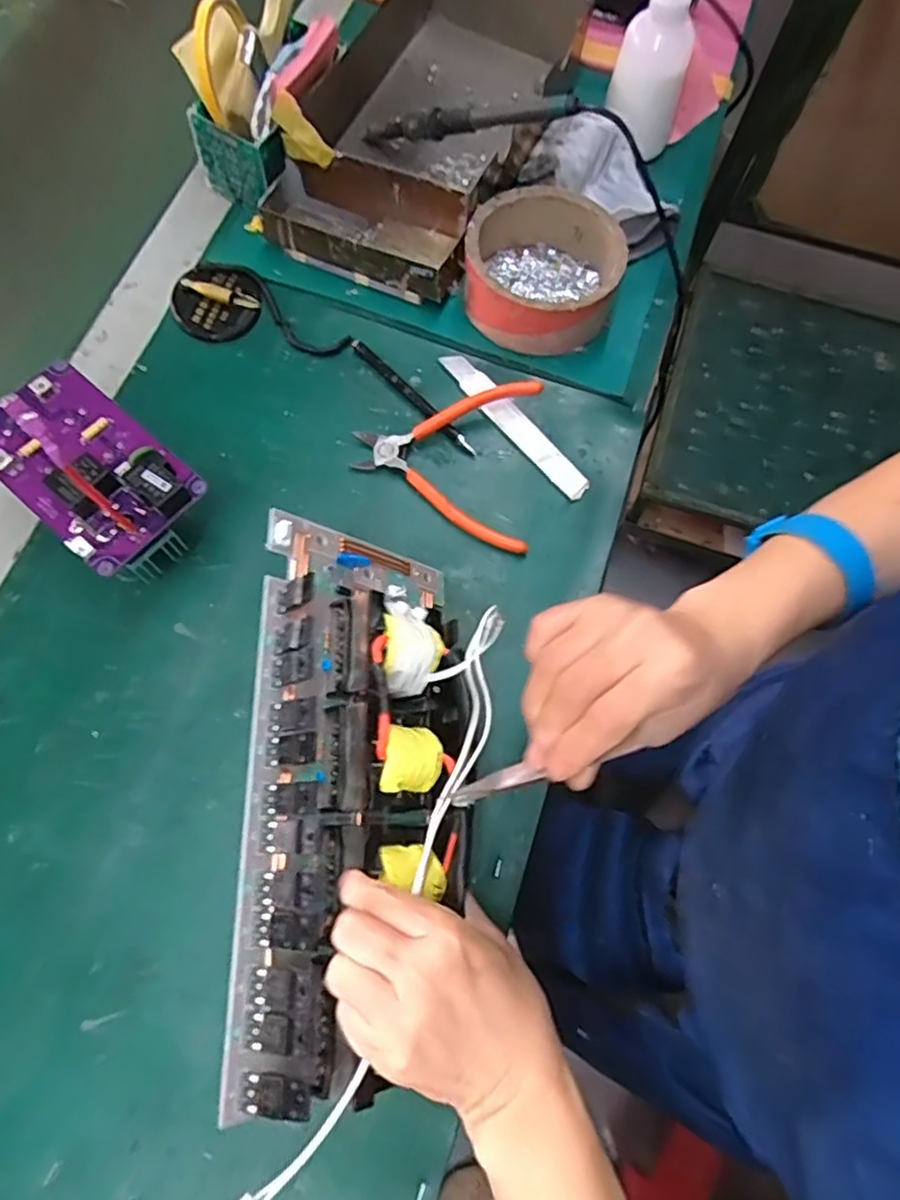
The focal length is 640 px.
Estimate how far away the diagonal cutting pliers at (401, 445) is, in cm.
47.4
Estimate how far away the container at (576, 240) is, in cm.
51.3
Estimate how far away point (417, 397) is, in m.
0.495
